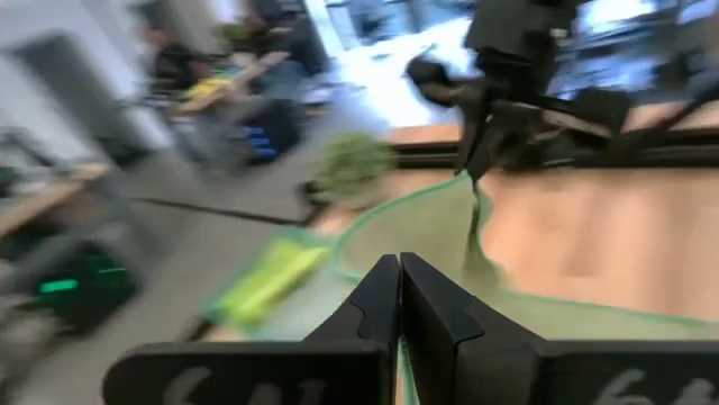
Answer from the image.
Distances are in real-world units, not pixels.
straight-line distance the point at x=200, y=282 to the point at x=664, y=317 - 2.36 m
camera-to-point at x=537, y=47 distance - 0.27 m
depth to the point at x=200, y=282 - 2.27 m
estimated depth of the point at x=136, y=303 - 2.37 m
